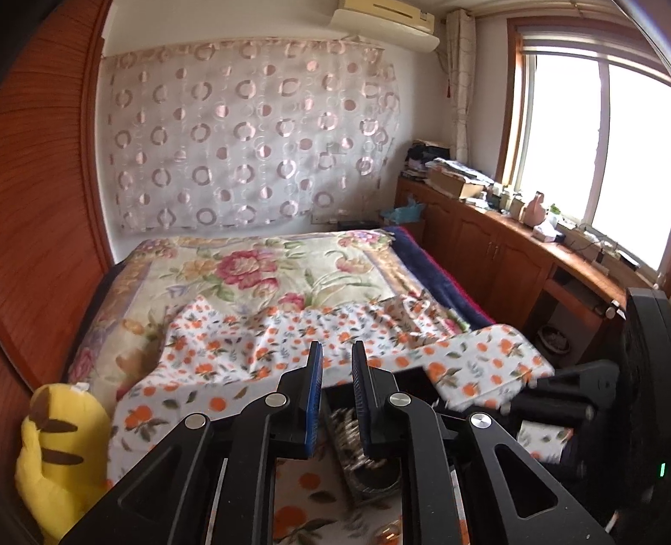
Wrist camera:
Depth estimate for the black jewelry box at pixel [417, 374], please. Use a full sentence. The black jewelry box at pixel [417, 374] sits 0.28 m from the camera.
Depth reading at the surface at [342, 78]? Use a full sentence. Relative to the camera, the surface at [342, 78] sits at a depth of 1.59 m.
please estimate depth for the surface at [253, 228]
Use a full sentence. As far as I can tell, the surface at [253, 228] is 2.01 m from the camera.
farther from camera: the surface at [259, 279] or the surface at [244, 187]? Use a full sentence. Between the surface at [259, 279] and the surface at [244, 187], the greater distance from the camera belongs to the surface at [244, 187].
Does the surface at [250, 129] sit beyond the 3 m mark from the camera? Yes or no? No.
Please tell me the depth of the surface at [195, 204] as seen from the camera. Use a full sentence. In camera coordinates, the surface at [195, 204] has a depth of 1.73 m.
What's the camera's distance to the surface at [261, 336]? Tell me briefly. The surface at [261, 336] is at a depth of 0.70 m.
